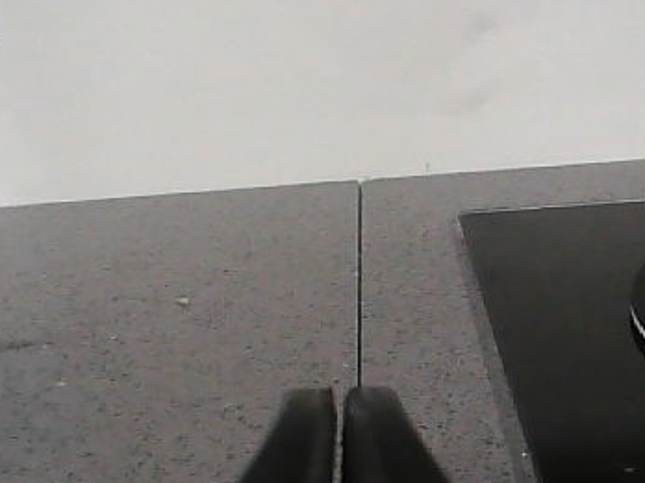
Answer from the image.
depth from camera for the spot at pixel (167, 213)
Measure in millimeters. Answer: about 579 mm
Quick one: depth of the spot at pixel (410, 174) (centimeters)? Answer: about 62.9 cm
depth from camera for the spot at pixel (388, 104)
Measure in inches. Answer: about 24.1 in
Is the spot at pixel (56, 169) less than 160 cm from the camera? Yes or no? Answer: yes
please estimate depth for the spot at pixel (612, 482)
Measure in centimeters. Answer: about 28.0 cm
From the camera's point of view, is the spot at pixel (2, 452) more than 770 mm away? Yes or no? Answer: no
